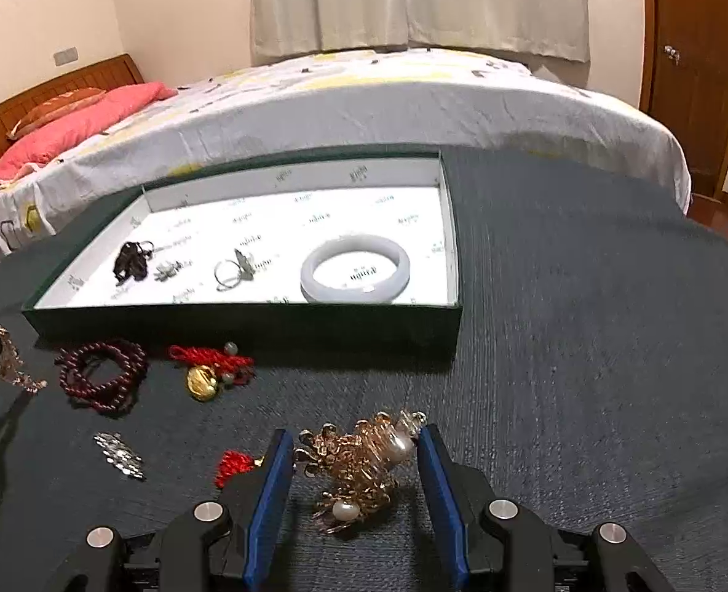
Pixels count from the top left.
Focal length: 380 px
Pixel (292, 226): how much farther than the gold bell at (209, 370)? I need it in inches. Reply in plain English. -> Around 4.7 inches, I think.
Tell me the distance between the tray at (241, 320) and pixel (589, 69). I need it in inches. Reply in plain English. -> It's about 83.5 inches.
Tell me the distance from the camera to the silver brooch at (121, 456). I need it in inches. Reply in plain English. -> 5.7 inches from the camera.
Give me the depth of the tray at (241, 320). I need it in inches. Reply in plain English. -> Around 7.1 inches.
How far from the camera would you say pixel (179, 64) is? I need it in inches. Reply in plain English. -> The camera is 67.4 inches from pixel (179, 64).
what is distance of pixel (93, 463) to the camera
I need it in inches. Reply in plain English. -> It's roughly 5.8 inches from the lens.
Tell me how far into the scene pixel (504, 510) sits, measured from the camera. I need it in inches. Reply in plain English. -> About 2.6 inches.
